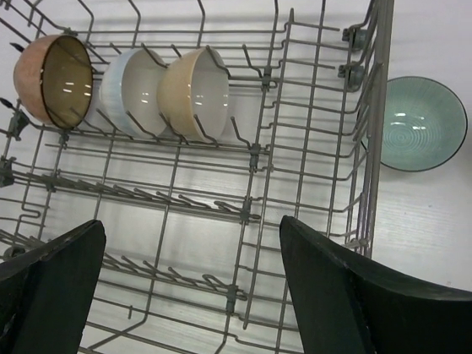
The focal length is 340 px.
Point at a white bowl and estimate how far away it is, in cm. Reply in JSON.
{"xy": [130, 87], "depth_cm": 40.9}
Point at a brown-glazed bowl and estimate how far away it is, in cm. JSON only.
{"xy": [54, 78], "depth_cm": 46.8}
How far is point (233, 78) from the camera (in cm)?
46.6
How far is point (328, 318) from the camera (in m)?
0.09
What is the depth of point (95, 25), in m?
0.56
